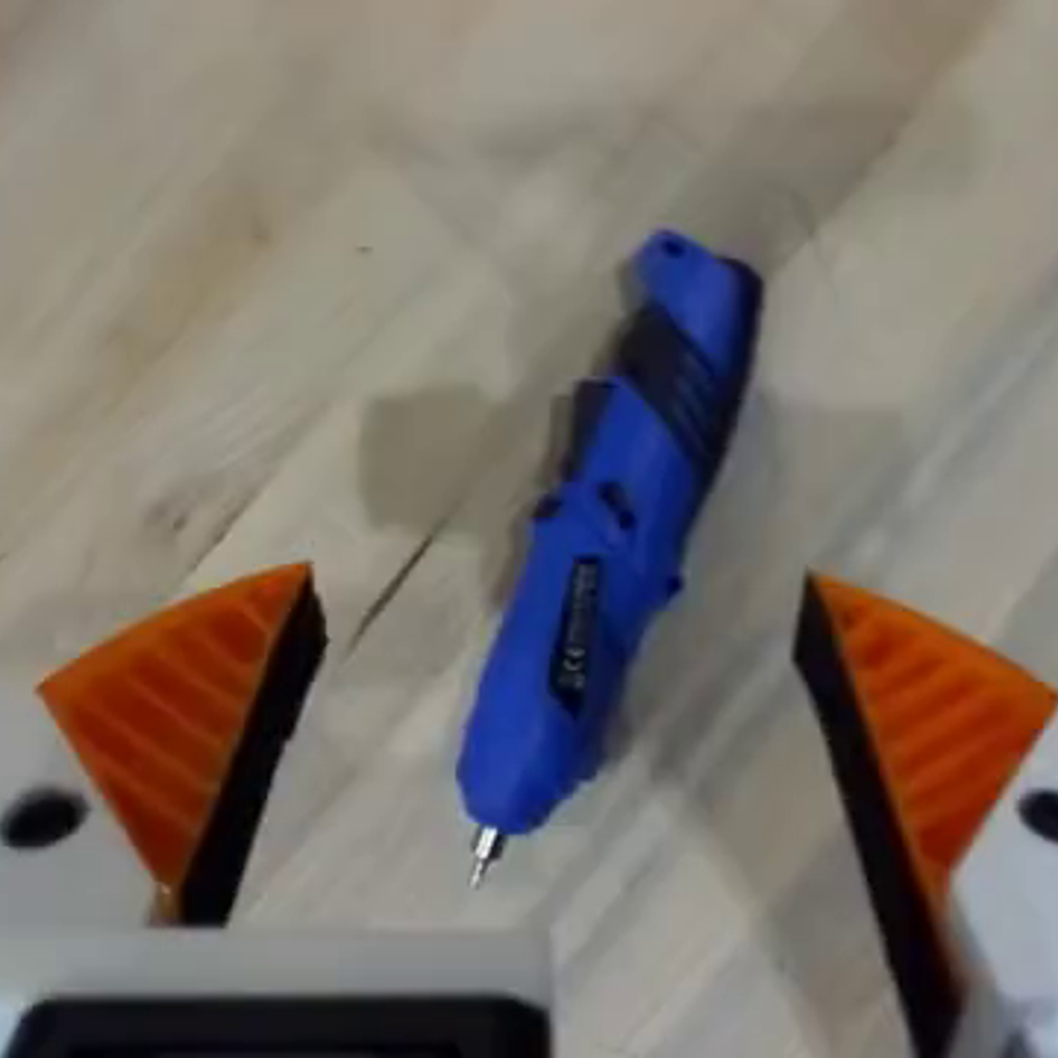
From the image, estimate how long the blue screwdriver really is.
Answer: 20.6cm
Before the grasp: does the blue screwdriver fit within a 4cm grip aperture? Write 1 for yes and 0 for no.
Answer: 0
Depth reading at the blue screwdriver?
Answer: 35.3cm
